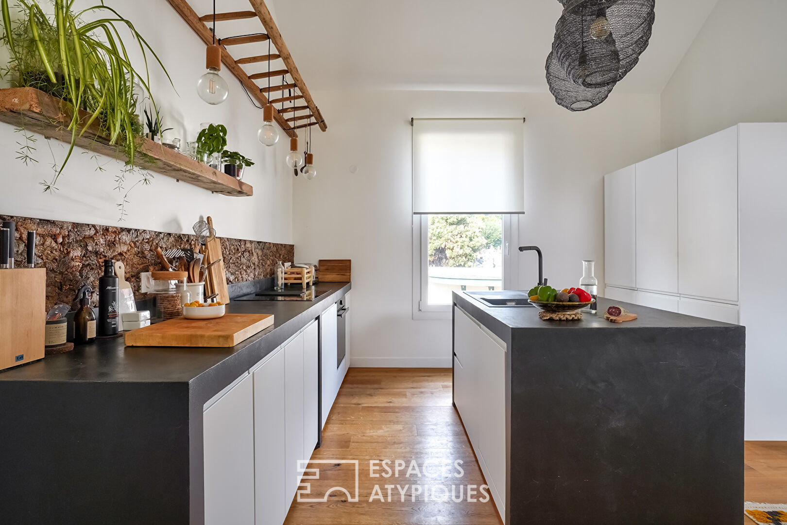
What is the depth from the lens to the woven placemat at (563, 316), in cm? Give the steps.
Edges: (538, 315), (582, 316)
True span across the view: about 18.9 cm
Span in pixels = sqrt((582 - 538)^2 + (316 - 315)^2) = 44 px
Focal length: about 400 px
Depth = focal length * true span / span in pixels = 400 * 18.9 / 44 = 171.8 cm
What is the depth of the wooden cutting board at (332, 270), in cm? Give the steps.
Edges: (318, 270), (351, 270)
True span across the view: about 34.1 cm
Span in pixels = 351 - 318 = 33 px
Depth = focal length * true span / span in pixels = 400 * 34.1 / 33 = 413.3 cm
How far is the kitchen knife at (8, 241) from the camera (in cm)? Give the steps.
Edges: (7, 220), (7, 268)
True span across the view: about 12.2 cm
Span in pixels = 268 - 220 = 48 px
Depth = focal length * true span / span in pixels = 400 * 12.2 / 48 = 101.7 cm
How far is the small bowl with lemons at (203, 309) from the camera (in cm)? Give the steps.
Edges: (182, 309), (225, 309)
True span across the view: about 16.3 cm
Span in pixels = 225 - 182 = 43 px
Depth = focal length * true span / span in pixels = 400 * 16.3 / 43 = 151.6 cm
